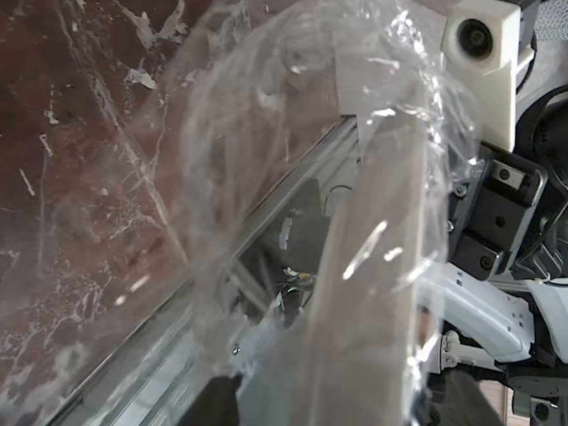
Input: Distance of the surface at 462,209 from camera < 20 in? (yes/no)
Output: Yes.
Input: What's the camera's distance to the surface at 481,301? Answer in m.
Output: I'd estimate 0.467 m.
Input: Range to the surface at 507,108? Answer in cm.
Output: The depth is 22.3 cm.
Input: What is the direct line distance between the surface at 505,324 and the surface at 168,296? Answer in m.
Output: Just about 0.353 m.
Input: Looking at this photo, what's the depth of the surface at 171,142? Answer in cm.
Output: The surface at 171,142 sits about 34.7 cm away.
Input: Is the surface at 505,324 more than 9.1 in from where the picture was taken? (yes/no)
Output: Yes.
